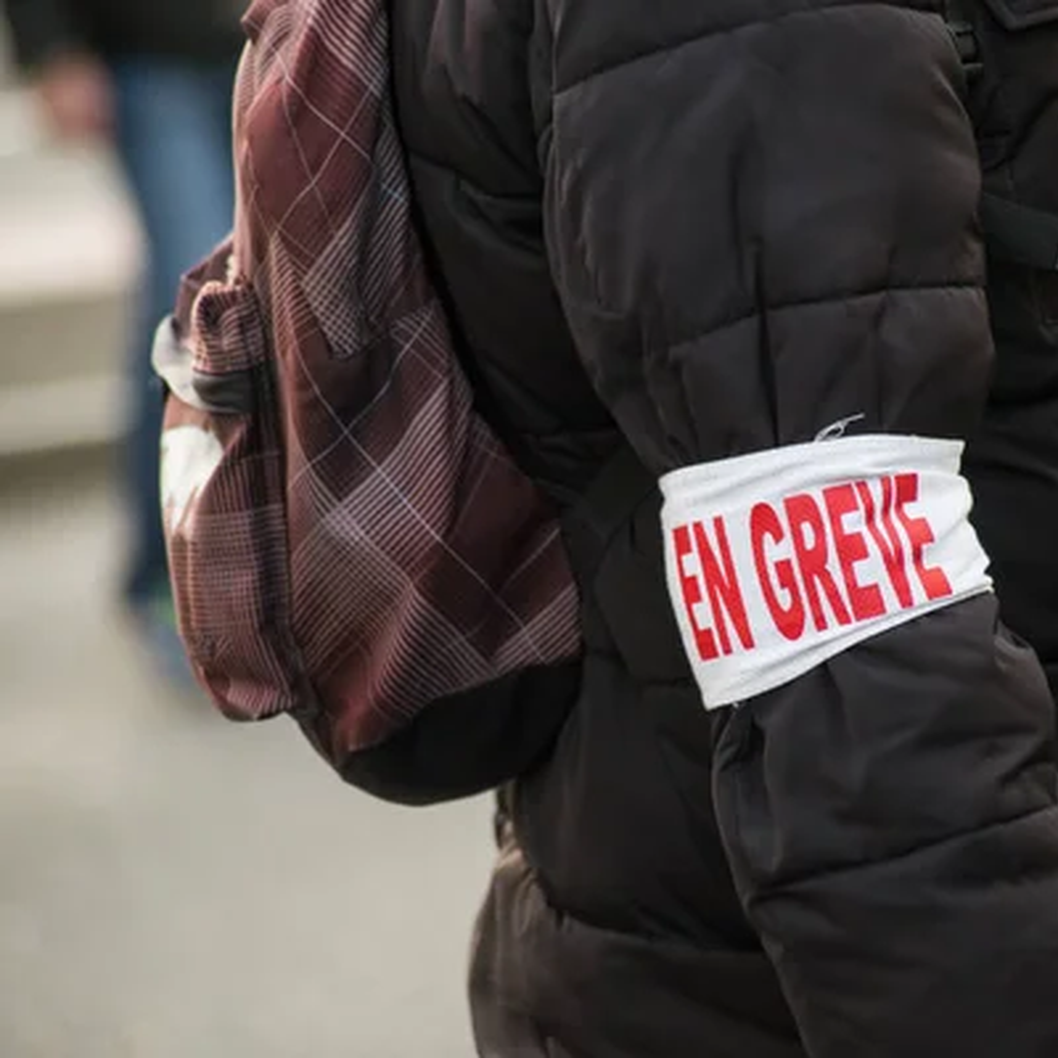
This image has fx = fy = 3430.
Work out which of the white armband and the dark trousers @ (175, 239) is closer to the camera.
the white armband
